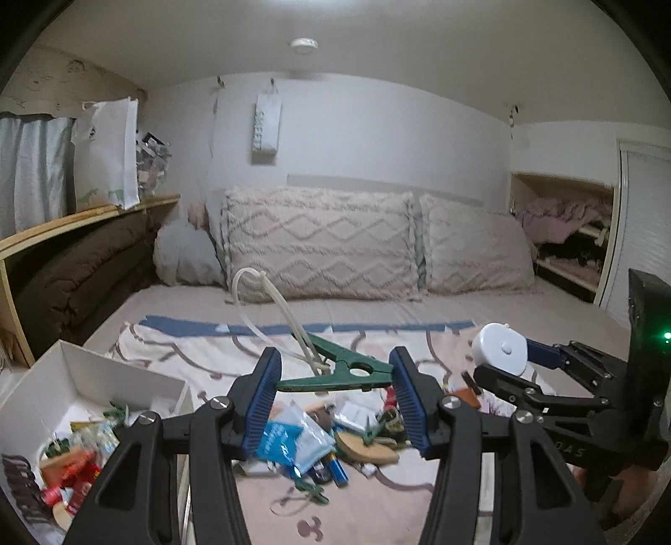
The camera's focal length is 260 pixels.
Prompt: Between the green clothes peg at (341,371) and the bedspread at (377,503), which is further from where the shot was taken?
Response: bedspread

Prompt: If you measured straight from the bedspread at (377,503) to the white tape measure at (500,350) with a ruler, what would you get, in inches? Roughly is fine. Leave out the unit.
Response: 10

Prompt: Tell me the distance between the camera and the white tape measure at (500,350). (Unit: inches) Roughly is fine. Leave out the unit.
Response: 6

